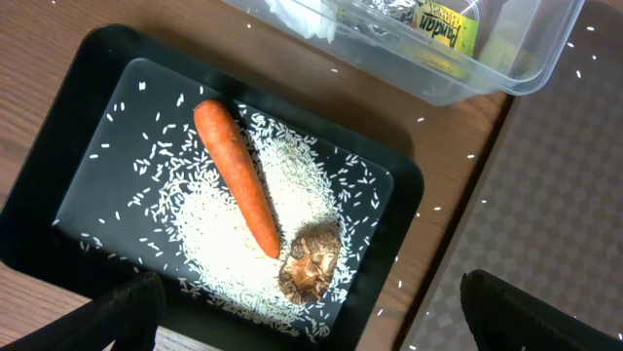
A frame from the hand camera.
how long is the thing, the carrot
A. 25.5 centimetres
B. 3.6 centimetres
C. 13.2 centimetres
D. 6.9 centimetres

C

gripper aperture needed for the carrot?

2.3 centimetres

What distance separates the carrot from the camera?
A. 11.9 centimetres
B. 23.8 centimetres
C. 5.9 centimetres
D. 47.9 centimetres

B

